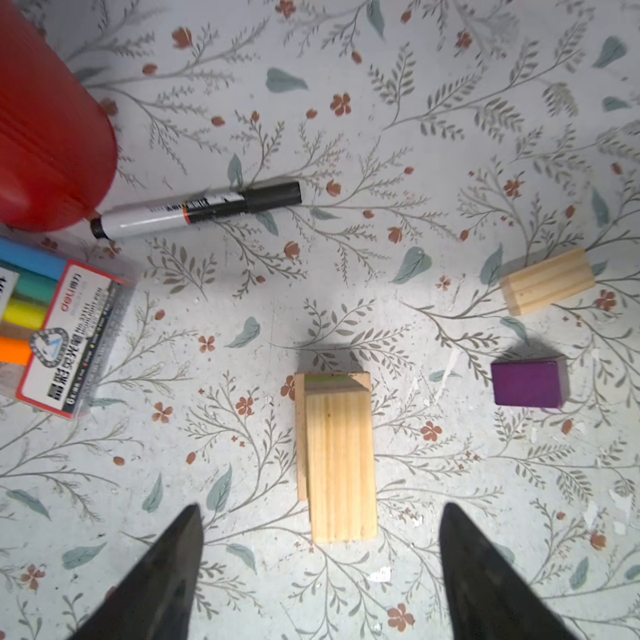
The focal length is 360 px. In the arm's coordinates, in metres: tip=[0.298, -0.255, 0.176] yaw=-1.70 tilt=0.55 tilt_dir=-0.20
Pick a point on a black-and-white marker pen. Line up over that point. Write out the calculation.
Black-and-white marker pen: at (118, 225)
Going straight down, the gripper lands at: (310, 458)
Gap right in the image ≈ -0.129 m
Gap up in the image ≈ 0.124 m
Image right, in the arm's axes = (cos(yaw), sin(yaw)) = (cos(-1.70), sin(-1.70)) = (-0.129, -0.992)
Image up, in the arm's axes = (-sin(yaw), cos(yaw)) = (0.992, -0.129)
Move = gap right × image right + gap up × image up = -0.129 × (-0.129, -0.992) + 0.124 × (0.992, -0.129) = (0.140, 0.112) m
Goal = tip + move = (0.298, -0.255) + (0.140, 0.112) = (0.438, -0.143) m
Length of the move = √(0.140² + 0.112²) = 0.179 m
Lined up already (within 0.02 m)? 0.179 ≥ 0.02, so no
